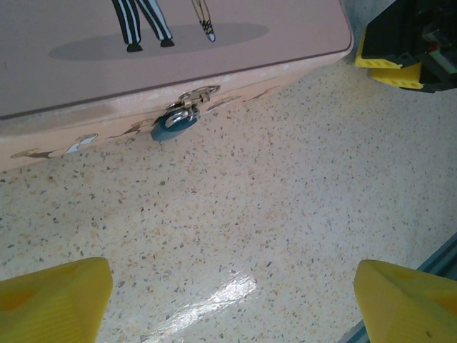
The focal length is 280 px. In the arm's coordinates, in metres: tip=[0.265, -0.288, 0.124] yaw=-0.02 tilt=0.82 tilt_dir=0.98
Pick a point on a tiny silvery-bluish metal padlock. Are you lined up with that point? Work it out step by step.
Tiny silvery-bluish metal padlock: pixel (181, 114)
Where the gripper would land if it went straight down: (151, 247)
Error right in the picture ≈ -0.001 m
Error up in the picture ≈ 0.076 m
Picture right, in the arm's axes = (cos(yaw), sin(yaw)) = (cos(-0.02), sin(-0.02)) = (1.000, -0.020)
Picture up, in the arm's axes = (-sin(yaw), cos(yaw)) = (0.020, 1.000)
Move = error right · picture right + error up · picture up = -0.001 · (1.000, -0.020) + 0.076 · (0.020, 1.000) = (0.001, 0.076) m
Target = tip + move = (0.265, -0.288) + (0.001, 0.076) = (0.266, -0.212) m
Distance to move = √(0.001² + 0.076²) = 0.076 m
Lined up (within 0.02 m)? 0.076 ≥ 0.02, so no
